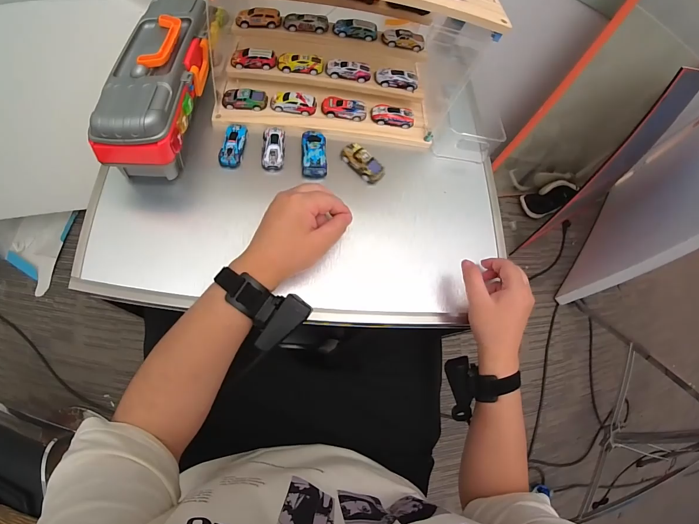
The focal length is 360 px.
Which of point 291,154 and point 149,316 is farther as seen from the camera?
point 149,316

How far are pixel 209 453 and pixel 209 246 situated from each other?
0.918 ft

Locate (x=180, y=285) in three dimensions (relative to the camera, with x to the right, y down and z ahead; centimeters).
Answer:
(-19.9, 3.1, 39.6)

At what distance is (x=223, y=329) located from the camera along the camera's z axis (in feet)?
1.142

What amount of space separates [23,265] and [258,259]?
1236mm

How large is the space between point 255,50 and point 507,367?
53.6cm

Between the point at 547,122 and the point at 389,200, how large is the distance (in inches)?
32.42

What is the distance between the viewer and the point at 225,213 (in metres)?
0.436

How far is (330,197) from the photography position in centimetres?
39.9

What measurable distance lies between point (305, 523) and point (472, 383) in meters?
0.269

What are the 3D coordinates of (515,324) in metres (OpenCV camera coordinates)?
(0.199, 0.079, 0.400)

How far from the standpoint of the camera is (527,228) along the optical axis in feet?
4.596

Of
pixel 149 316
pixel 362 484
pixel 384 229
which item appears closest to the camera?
pixel 362 484

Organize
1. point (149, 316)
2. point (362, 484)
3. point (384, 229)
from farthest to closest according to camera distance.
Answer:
point (149, 316) > point (384, 229) > point (362, 484)

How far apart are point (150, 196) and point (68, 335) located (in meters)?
0.900

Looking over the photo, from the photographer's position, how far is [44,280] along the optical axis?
3.077 ft

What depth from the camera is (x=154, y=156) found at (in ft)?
1.117

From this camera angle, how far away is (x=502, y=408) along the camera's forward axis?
0.391 m

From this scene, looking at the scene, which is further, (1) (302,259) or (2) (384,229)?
(2) (384,229)

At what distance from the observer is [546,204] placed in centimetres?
138.6

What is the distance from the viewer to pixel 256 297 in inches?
13.91

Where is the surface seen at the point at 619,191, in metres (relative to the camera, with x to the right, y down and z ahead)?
(1.433, -0.334, 1.493)
